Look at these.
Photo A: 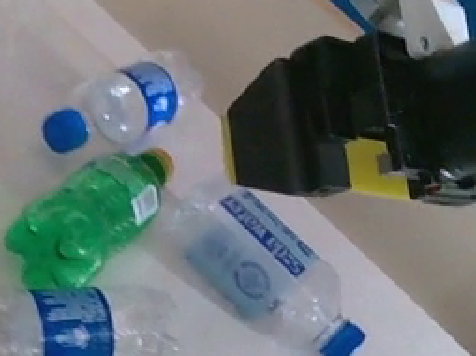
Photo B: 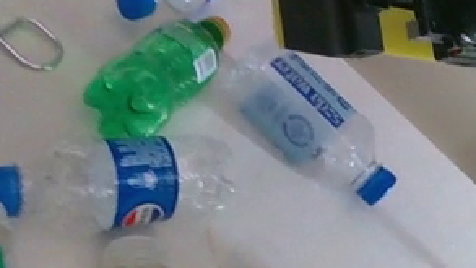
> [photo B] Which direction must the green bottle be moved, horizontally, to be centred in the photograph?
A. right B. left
A
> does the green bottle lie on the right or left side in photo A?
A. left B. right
A
